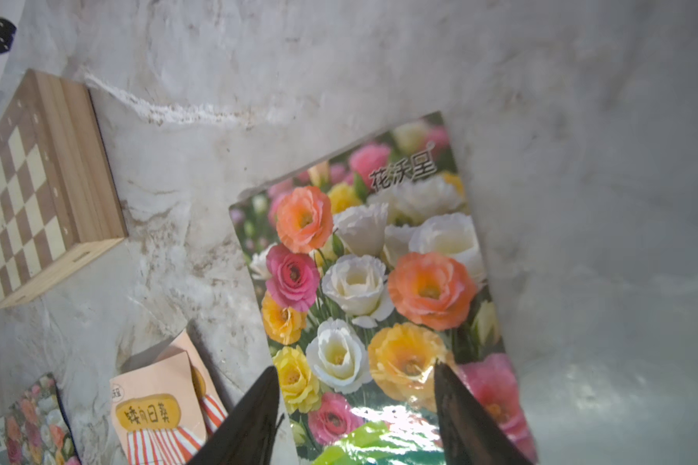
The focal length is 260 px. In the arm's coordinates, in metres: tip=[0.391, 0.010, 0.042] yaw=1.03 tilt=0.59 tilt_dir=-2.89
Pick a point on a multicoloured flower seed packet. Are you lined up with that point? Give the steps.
Multicoloured flower seed packet: pixel (358, 236)
Going straight down, the gripper lands at: (375, 358)
Gap right in the picture ≈ -0.009 m
Gap up in the picture ≈ 0.047 m
Picture right, in the arm's axes = (cos(yaw), sin(yaw)) = (cos(1.03), sin(1.03)) = (0.515, 0.857)
Picture up, in the arm's axes = (-sin(yaw), cos(yaw)) = (-0.857, 0.515)
Move = gap right × picture right + gap up × picture up = -0.009 × (0.515, 0.857) + 0.047 × (-0.857, 0.515) = (-0.045, 0.016) m
Goal = tip + move = (0.391, 0.010) + (-0.045, 0.016) = (0.346, 0.026) m
Distance to move = √((-0.045)² + 0.016²) = 0.048 m
Lined up (within 0.02 m)? 0.048 ≥ 0.02, so no
